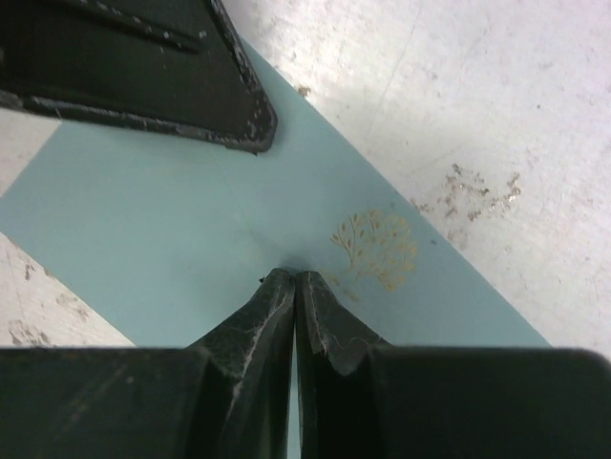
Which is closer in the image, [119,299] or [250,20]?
[250,20]

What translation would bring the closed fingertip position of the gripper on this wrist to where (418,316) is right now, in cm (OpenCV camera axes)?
(4.6, 1.4, 0.5)

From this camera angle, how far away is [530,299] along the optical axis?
153mm

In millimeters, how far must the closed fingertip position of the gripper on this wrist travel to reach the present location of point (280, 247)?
13

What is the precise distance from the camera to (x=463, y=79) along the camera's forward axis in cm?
13.8

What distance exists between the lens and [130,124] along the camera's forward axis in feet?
0.328

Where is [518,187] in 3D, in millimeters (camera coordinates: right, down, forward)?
(75, -15, 145)

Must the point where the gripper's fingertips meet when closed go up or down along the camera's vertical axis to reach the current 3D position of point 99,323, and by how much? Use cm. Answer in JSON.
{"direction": "down", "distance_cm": 1.8}

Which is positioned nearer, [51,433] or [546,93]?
[51,433]

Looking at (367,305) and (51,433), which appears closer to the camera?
(51,433)

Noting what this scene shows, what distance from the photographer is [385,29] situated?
135 millimetres

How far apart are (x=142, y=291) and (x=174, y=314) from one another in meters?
0.015

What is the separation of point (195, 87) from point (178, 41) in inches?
0.47

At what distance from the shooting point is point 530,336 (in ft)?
0.510

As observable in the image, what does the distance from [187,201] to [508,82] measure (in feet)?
0.384

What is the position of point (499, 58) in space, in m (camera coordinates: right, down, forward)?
(0.064, -0.056, 0.136)

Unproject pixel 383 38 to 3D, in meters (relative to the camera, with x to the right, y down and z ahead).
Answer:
(0.026, -0.063, 0.136)

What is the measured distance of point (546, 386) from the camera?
0.105 feet

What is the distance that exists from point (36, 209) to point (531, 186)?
0.583 ft

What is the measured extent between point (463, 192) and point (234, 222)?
8.2 centimetres

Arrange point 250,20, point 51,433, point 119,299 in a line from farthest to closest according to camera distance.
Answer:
point 119,299
point 250,20
point 51,433

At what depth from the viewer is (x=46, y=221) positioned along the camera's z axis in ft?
0.495

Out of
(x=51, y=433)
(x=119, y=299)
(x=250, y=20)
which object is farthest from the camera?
(x=119, y=299)

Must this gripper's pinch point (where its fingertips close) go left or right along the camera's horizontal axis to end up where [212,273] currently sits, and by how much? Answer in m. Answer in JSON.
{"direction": "left", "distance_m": 0.030}

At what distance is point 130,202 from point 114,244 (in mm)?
17

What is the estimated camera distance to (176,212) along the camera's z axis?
0.489 ft

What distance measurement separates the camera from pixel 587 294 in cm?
15.2
